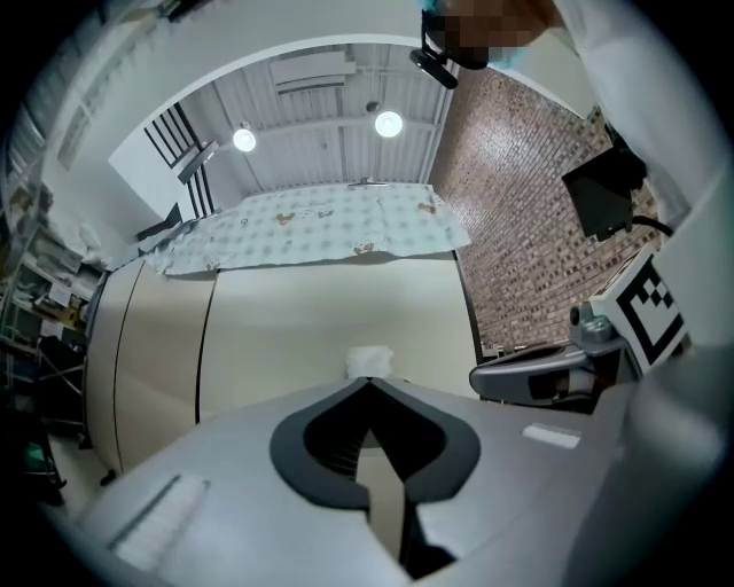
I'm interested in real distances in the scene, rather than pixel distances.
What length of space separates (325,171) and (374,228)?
4942mm

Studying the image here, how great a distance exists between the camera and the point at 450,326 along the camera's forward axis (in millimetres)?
465

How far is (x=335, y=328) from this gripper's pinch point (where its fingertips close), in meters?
0.373

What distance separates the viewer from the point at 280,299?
503mm

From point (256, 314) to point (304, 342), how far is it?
188mm

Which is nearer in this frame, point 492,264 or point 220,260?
point 220,260

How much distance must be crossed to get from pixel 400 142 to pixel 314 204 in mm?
4536

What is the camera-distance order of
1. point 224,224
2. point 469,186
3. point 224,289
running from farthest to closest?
point 469,186 → point 224,224 → point 224,289

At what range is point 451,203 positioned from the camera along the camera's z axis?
125.45 inches

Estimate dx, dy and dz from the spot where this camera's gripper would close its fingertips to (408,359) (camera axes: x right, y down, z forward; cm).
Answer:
(10.7, 12.7, 32.3)

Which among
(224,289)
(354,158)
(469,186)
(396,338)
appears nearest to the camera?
(396,338)

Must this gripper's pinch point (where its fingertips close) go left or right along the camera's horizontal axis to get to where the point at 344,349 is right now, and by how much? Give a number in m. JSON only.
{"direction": "left", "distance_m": 0.063}

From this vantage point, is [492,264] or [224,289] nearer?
[224,289]

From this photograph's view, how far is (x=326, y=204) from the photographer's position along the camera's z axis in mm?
647

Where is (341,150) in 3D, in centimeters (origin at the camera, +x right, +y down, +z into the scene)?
(-61.4, -360.0, 366.7)

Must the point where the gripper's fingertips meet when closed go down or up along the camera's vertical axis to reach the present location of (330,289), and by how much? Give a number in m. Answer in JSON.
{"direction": "up", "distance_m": 0.060}

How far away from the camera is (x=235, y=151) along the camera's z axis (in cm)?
305.3

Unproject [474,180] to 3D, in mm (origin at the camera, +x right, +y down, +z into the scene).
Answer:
(1842, -1883, 2340)

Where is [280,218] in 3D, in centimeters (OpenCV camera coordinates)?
(-34.4, -29.7, 62.9)

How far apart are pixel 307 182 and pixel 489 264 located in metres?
5.024

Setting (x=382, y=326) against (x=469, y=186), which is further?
(x=469, y=186)

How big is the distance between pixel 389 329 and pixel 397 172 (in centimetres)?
527.9

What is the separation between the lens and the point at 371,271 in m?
0.535

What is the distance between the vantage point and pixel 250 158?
336.8 centimetres

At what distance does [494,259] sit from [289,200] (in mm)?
2632

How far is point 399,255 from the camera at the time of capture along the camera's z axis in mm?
543

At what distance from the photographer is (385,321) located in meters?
0.474
